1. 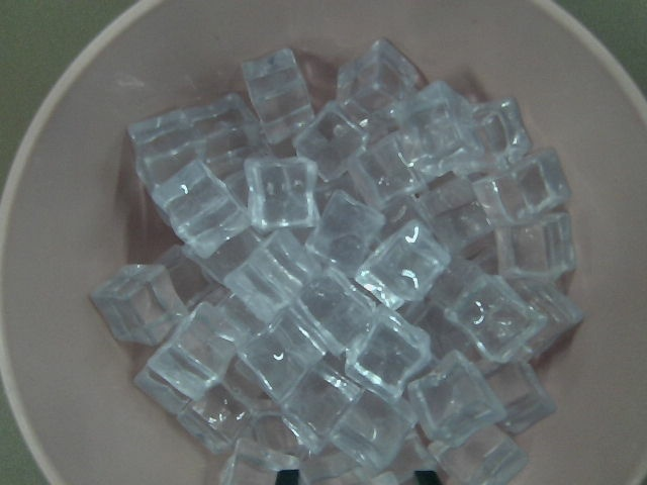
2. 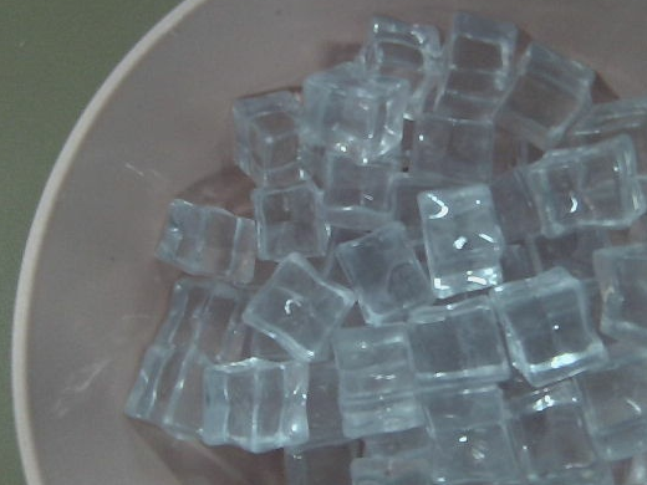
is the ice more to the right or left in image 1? Left
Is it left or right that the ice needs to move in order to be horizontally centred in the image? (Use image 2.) Right
